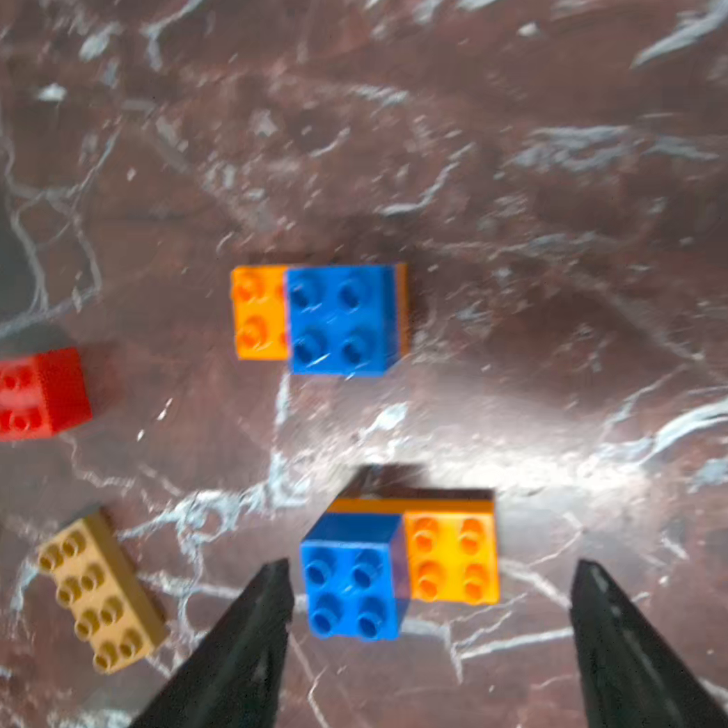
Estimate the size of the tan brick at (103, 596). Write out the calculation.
Real span ≈ 6.3 cm
Edges: (65, 528), (139, 660)
Apparent span = √((139 − 65)² + (660 − 528)²) = 151 px
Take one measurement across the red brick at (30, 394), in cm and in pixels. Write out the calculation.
Real span ≈ 3.1 cm
Edges: (24, 357), (39, 437)
Apparent span = √((39 − 24)² + (437 − 357)²) = 81 px
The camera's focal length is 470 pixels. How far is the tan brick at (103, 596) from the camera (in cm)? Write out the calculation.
Distance from the camera = focal length × real span / apparent span = 470 × 6.3 / 151 = 19.6 cm
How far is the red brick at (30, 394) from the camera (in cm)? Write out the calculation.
Distance from the camera = focal length × real span / apparent span = 470 × 3.1 / 81 = 18.0 cm
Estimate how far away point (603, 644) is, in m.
0.078
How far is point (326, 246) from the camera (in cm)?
17.5
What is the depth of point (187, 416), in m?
0.199
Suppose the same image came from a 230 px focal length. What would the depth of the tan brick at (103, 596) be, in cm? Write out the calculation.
Distance from the camera = focal length × real span / apparent span = 230 × 6.3 / 151 = 9.6 cm
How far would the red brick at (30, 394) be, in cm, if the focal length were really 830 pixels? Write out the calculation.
Distance from the camera = focal length × real span / apparent span = 830 × 3.1 / 81 = 31.8 cm
